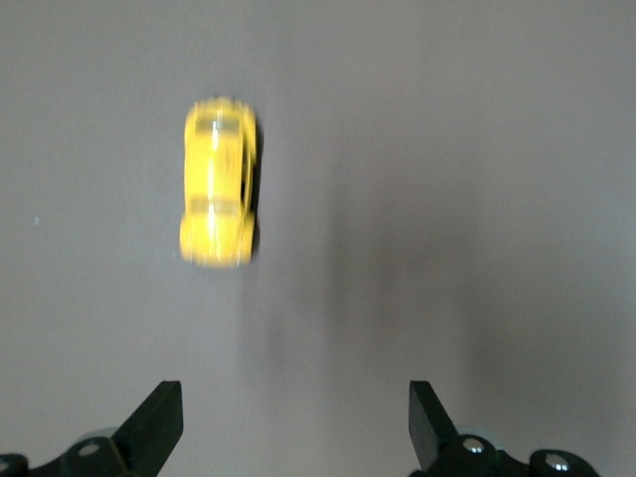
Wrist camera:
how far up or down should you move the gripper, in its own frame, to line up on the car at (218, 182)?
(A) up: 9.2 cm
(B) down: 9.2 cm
A
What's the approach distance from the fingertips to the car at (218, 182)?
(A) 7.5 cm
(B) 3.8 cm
A
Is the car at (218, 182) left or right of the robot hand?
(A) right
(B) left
B
